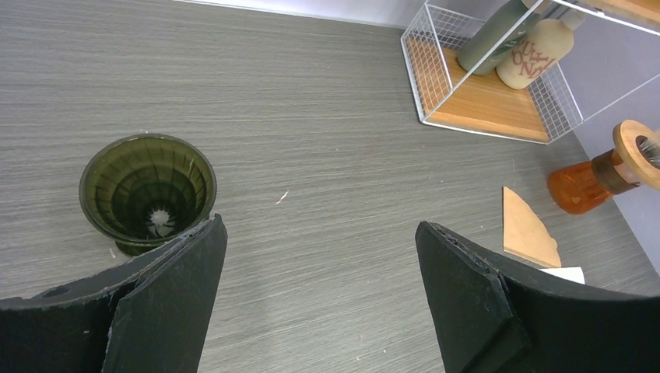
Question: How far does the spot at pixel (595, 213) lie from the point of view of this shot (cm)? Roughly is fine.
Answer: 63 centimeters.

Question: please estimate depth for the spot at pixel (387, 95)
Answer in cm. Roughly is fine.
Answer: The depth is 56 centimeters.

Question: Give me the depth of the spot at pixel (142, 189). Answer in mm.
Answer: The depth is 333 millimeters.

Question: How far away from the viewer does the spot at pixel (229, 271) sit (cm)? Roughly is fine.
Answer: Around 36 centimeters.

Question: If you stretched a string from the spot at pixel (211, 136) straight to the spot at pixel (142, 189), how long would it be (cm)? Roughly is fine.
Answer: Around 11 centimeters.

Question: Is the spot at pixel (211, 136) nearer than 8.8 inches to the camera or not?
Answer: No

